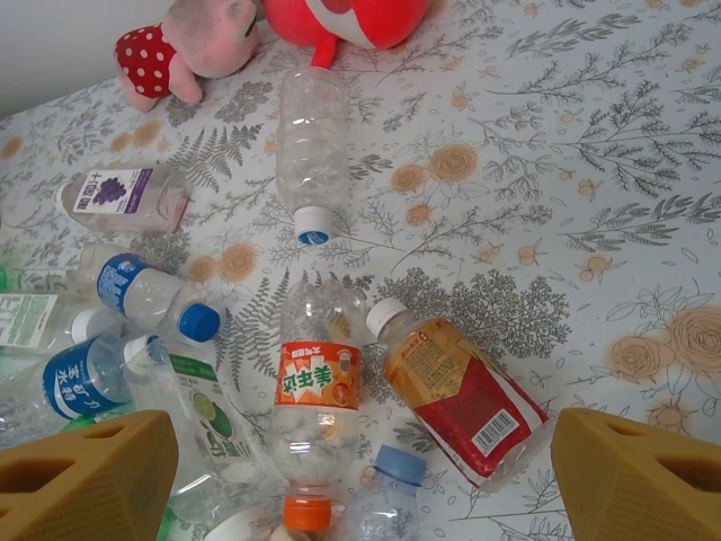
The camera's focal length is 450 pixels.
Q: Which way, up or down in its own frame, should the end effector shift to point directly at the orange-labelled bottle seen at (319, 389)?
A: down
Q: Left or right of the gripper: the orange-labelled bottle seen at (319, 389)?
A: left
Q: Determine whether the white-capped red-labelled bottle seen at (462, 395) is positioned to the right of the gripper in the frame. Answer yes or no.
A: yes
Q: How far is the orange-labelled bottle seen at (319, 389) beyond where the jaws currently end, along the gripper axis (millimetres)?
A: 150 mm
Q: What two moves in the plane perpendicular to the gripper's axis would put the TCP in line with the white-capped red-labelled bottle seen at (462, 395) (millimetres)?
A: 56 mm to the right, 102 mm down
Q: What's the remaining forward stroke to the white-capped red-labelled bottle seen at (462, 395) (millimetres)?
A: 124 mm
